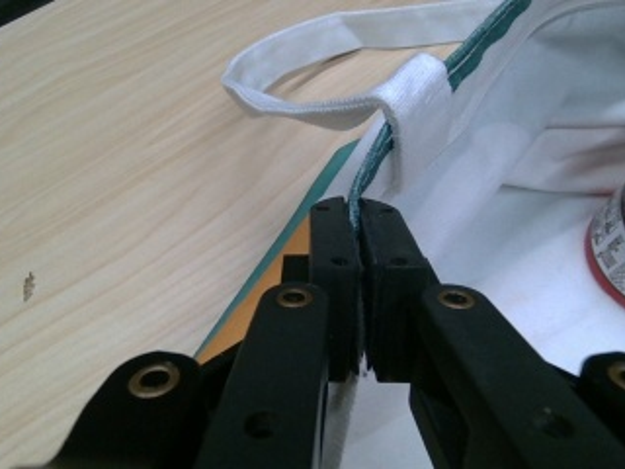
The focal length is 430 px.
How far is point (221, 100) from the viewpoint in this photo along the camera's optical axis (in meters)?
0.265

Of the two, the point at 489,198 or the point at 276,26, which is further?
the point at 276,26

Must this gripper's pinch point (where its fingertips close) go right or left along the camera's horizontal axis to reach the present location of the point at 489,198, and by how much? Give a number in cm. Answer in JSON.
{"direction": "right", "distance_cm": 7.3}

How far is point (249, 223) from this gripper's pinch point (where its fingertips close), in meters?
0.123

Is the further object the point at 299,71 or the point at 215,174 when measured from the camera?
the point at 299,71

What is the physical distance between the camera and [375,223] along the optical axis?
10.0 cm

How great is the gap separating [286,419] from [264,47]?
0.828ft

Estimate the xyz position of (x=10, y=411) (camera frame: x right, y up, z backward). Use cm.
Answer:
(-13.8, -8.1, -19.6)

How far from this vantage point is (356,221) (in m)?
0.107

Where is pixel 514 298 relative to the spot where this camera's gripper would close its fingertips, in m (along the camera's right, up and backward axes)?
(0.079, -0.027, -0.078)

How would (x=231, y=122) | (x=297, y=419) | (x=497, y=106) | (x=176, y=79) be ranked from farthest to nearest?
(x=176, y=79) → (x=231, y=122) → (x=497, y=106) → (x=297, y=419)

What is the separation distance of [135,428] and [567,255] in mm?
202

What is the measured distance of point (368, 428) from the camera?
0.569 feet

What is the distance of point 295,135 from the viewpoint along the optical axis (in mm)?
246

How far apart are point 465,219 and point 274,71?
0.494ft

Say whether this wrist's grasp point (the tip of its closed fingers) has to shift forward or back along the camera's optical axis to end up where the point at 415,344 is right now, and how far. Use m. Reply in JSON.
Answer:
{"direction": "back", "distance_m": 0.031}

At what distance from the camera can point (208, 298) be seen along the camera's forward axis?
8.25 inches

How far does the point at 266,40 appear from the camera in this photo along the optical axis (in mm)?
261

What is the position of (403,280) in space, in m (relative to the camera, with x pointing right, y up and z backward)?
(0.018, -0.009, -0.081)

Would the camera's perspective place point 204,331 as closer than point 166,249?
Yes

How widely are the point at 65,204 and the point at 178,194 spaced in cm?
6.6

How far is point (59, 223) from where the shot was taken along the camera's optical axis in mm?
238

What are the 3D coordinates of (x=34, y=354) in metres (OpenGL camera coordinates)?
(-0.134, -0.058, -0.207)

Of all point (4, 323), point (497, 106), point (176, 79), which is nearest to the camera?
point (497, 106)

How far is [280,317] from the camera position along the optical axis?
71 mm

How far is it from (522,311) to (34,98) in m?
0.319
